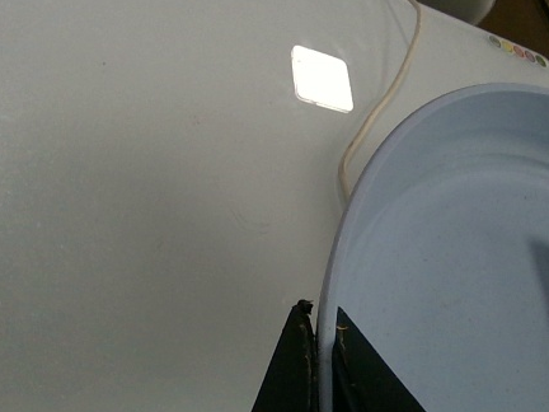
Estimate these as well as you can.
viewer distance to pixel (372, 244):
13 cm
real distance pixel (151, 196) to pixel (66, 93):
11 cm
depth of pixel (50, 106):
37 cm
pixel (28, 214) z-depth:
33 cm
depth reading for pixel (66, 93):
38 cm
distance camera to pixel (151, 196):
38 cm
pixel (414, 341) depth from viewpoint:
12 cm
